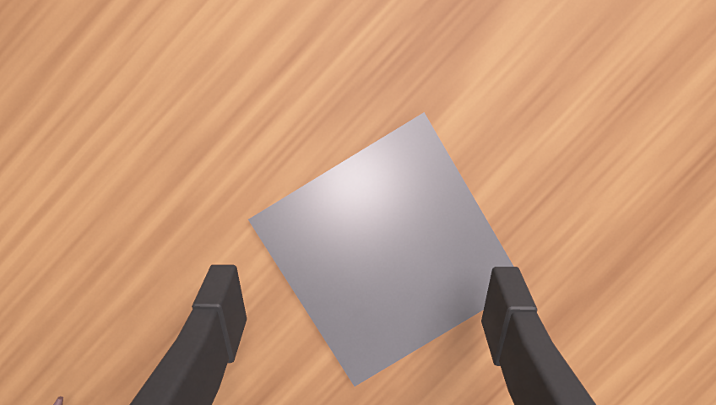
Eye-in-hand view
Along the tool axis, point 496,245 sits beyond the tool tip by 1 inch.
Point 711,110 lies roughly 6 inches from the fingertips.
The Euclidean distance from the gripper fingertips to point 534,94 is 4 inches.
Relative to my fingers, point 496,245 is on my right.
